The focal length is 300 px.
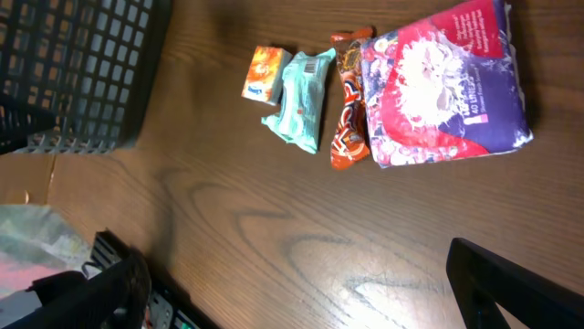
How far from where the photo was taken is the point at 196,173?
496 millimetres

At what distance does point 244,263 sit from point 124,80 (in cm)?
39.8

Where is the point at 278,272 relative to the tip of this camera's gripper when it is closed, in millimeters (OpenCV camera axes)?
(-13, 108, 293)

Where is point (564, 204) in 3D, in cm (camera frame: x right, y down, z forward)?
(22.6, 3.4, 24.1)

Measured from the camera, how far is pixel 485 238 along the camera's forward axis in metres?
0.268

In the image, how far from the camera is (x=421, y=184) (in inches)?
11.95

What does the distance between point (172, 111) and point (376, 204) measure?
411 millimetres

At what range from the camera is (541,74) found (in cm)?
25.8

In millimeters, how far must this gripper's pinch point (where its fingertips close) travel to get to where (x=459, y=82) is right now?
221

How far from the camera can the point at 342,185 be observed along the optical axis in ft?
1.150

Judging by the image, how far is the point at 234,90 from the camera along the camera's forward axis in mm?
468

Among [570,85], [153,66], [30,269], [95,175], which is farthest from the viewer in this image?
[30,269]

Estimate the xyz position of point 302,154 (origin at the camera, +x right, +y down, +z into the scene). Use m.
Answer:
(0.017, -0.011, 0.385)

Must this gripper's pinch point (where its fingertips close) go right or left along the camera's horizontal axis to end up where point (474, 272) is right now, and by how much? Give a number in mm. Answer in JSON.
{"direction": "right", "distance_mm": 51}

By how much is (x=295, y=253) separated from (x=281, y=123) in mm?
164

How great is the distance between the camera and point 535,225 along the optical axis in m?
0.250

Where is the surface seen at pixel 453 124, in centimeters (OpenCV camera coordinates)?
(13.4, -3.1, 23.9)

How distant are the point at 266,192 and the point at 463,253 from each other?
13.20 inches

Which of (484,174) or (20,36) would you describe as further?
(20,36)

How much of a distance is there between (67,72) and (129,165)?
21.2 centimetres

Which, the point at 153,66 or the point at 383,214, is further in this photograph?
the point at 153,66

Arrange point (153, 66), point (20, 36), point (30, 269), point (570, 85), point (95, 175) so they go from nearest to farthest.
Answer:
point (570, 85), point (20, 36), point (153, 66), point (95, 175), point (30, 269)

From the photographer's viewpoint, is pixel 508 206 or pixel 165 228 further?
pixel 165 228

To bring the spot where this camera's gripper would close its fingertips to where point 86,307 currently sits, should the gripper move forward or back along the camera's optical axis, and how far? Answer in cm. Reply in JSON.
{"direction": "back", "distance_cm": 2.6}

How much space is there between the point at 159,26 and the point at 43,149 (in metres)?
0.299

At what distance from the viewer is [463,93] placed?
23.7cm

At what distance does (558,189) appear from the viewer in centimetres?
24.4
